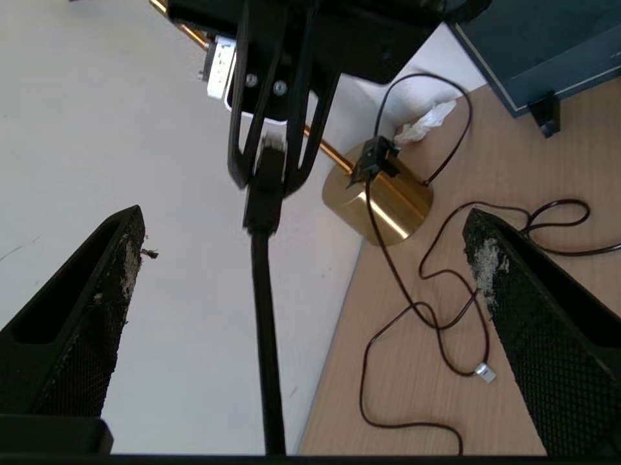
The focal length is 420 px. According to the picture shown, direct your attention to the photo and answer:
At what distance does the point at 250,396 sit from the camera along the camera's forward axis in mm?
477

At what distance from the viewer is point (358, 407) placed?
0.476m

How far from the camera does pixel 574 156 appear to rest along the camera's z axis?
0.483 metres

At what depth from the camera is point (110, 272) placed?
101mm

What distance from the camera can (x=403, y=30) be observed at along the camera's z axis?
0.579 feet

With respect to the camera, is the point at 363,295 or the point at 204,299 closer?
the point at 204,299

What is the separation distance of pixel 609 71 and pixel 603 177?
150mm

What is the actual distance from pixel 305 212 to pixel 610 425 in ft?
1.747

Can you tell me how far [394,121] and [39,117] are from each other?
1.892 ft

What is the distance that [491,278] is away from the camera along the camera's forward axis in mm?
118

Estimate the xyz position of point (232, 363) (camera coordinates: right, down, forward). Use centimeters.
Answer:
(-8.9, 14.8, 47.3)

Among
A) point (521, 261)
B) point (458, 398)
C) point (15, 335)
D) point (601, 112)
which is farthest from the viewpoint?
point (601, 112)

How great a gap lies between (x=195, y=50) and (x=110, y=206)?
25.9 cm

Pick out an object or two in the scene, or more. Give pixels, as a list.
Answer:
- black ethernet cable (264, 323)

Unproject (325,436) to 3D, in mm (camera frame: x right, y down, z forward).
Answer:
(15, 232, 482)

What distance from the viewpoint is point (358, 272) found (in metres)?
0.623

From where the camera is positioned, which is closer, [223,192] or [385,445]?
[385,445]

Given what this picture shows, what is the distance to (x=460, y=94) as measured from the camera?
2.281ft
